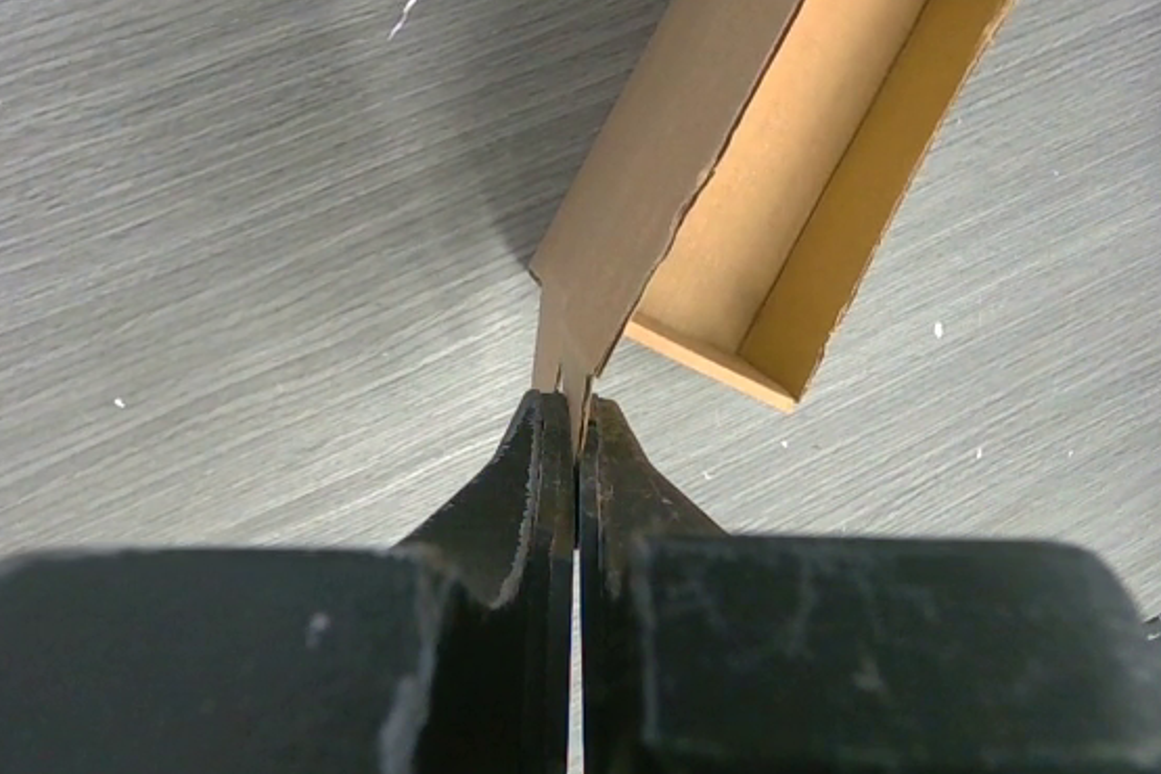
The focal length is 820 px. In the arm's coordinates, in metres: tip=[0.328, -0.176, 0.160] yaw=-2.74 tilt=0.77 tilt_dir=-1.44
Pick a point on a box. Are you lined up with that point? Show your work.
Box: at (821, 157)
Going straight down, the gripper lands at: (476, 303)
Gap right in the image ≈ 0.126 m
Gap up in the image ≈ 0.051 m
Image right, in the arm's axes = (cos(yaw), sin(yaw)) = (cos(-2.74), sin(-2.74)) = (-0.920, -0.391)
Image up, in the arm's axes = (-sin(yaw), cos(yaw)) = (0.391, -0.920)
Move = gap right · image right + gap up · image up = 0.126 · (-0.920, -0.391) + 0.051 · (0.391, -0.920) = (-0.096, -0.096) m
Goal = tip + move = (0.328, -0.176) + (-0.096, -0.096) = (0.232, -0.272) m
Distance to move = √((-0.096)² + (-0.096)²) = 0.136 m
Lined up (within 0.02 m)? 0.136 ≥ 0.02, so no
